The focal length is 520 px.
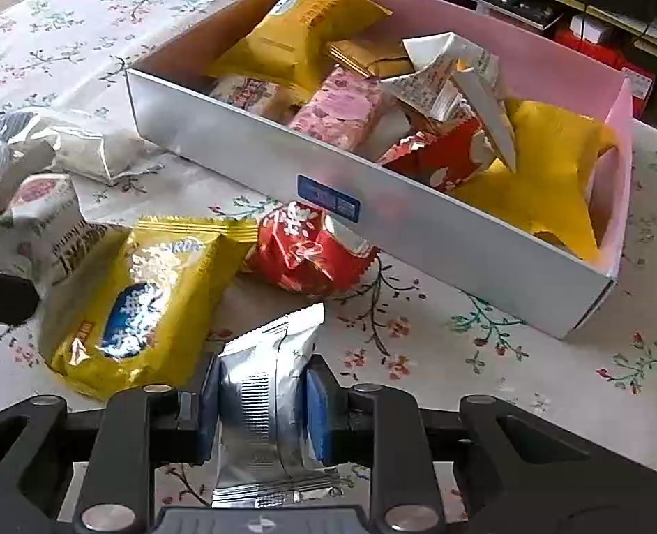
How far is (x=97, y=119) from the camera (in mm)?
264

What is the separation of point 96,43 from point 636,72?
95.0 centimetres

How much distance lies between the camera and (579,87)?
30.6cm

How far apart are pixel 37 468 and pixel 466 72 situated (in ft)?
0.66

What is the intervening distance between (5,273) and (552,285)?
0.21m

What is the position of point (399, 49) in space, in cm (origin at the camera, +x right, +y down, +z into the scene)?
(4.6, -13.0, 29.4)

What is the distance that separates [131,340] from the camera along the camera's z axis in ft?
0.56

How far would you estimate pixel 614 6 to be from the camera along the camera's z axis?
2.493 ft

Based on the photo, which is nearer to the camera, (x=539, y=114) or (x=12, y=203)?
(x=12, y=203)

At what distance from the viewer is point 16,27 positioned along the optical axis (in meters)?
0.37

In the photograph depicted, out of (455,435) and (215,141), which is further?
(215,141)

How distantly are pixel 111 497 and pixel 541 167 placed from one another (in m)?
0.21

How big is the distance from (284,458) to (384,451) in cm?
5.4

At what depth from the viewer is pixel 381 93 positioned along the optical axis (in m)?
0.26

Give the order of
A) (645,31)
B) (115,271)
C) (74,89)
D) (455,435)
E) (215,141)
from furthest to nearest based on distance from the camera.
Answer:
(645,31)
(74,89)
(215,141)
(115,271)
(455,435)

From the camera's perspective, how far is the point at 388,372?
0.20 m

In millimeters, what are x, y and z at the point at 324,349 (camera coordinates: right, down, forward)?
(-1, 32, 200)

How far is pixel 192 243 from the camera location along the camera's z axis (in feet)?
0.64

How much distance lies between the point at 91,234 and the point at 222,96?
113mm

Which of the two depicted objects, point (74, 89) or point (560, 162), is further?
point (74, 89)

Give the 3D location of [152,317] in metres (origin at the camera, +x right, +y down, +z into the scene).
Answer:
(-0.062, 0.019, 0.176)

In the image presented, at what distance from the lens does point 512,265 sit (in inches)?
7.79

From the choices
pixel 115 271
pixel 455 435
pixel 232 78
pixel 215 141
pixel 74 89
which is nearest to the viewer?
pixel 455 435
